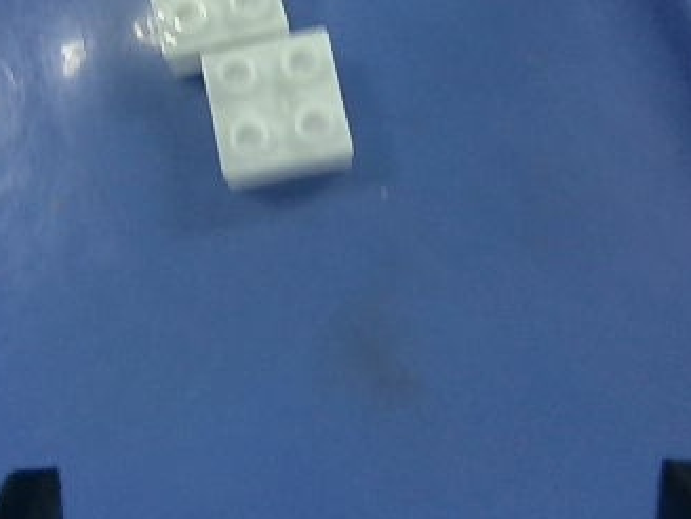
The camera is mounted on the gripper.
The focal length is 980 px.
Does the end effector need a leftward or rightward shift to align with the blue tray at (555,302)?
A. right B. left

A

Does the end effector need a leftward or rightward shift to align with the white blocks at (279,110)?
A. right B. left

B

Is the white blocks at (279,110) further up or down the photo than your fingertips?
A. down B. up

B

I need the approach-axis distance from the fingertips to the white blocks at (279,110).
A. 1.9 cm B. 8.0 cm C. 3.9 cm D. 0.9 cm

B

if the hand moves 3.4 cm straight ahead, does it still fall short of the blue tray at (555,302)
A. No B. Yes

B

